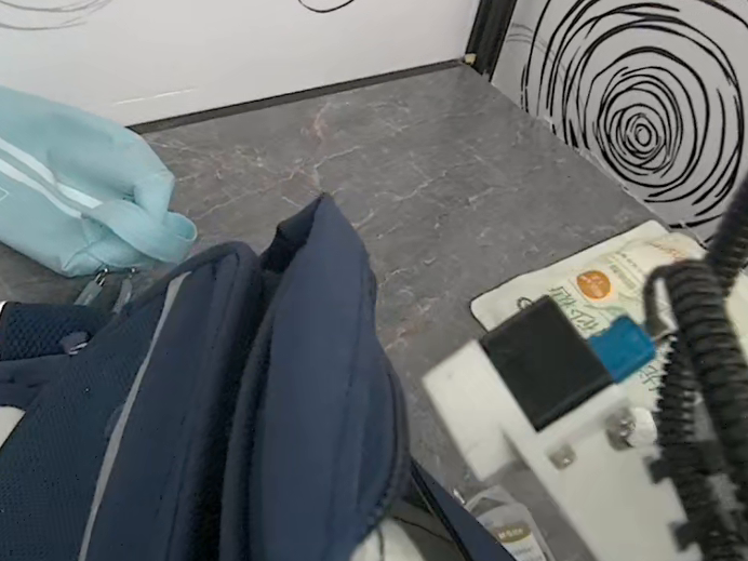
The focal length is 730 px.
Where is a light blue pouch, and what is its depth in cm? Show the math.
Location: (39, 172)
Endpoints: (25, 254), (78, 109)
Span in the image = sqrt((78 - 25)^2 + (254 - 109)^2) = 154 px
Physical span: about 10.3 cm
Depth = focal length * physical span / span in the image = 730 * 10.3 / 154 = 48.8 cm
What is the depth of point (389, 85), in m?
0.76
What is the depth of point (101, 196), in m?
0.49
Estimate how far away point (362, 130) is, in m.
0.69
